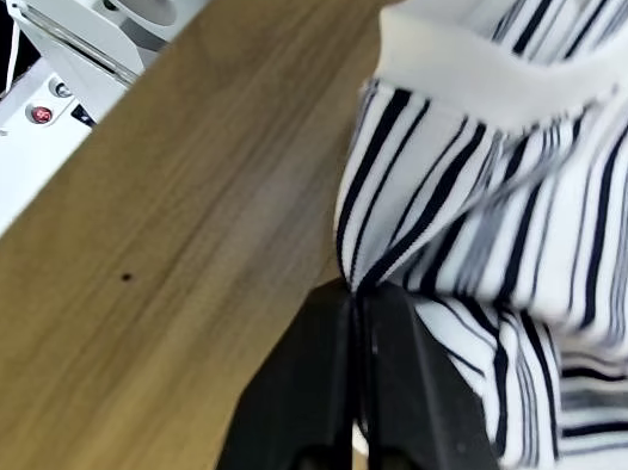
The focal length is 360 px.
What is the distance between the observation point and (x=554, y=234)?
0.11 meters

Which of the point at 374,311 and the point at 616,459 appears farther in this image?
the point at 616,459

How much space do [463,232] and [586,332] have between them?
4.7cm

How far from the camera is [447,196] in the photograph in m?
0.10

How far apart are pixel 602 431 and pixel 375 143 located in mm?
112

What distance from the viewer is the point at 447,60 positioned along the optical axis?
0.361 feet

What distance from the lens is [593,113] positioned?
0.12 meters

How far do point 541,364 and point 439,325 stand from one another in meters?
0.03

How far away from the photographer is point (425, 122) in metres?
0.11

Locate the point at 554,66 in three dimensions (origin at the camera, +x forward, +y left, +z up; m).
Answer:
(0.120, -0.078, 0.055)

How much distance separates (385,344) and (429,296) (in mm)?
35

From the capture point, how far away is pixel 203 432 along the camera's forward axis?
0.10 m

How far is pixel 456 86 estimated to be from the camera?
0.11 metres

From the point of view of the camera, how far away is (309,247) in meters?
0.10

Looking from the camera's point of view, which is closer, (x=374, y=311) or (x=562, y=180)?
(x=374, y=311)

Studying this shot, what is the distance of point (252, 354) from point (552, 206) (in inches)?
4.04

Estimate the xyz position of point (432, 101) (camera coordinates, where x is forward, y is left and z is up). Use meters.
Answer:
(0.109, -0.035, 0.039)

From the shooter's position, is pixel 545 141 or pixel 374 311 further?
pixel 545 141

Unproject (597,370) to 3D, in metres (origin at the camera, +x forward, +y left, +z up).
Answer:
(0.106, -0.087, -0.041)

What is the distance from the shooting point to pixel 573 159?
120 millimetres

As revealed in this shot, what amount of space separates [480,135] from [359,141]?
1.52 inches
